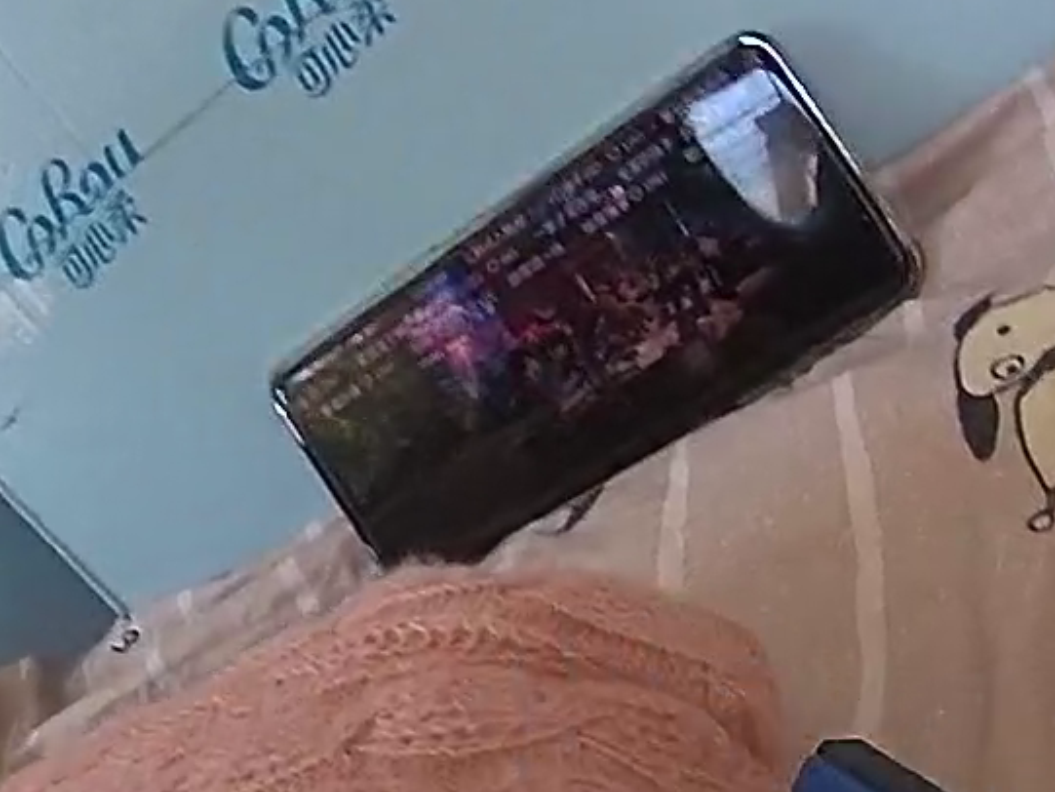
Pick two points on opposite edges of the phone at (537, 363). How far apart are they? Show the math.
Actual span ~ 15.9 cm
Edges: (337, 503), (845, 151)
Span in pixels = sqrt((845 - 337)**2 + (503 - 151)**2) = 618 px
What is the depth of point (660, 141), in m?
0.340
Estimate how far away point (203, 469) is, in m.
0.416
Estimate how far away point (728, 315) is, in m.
0.338
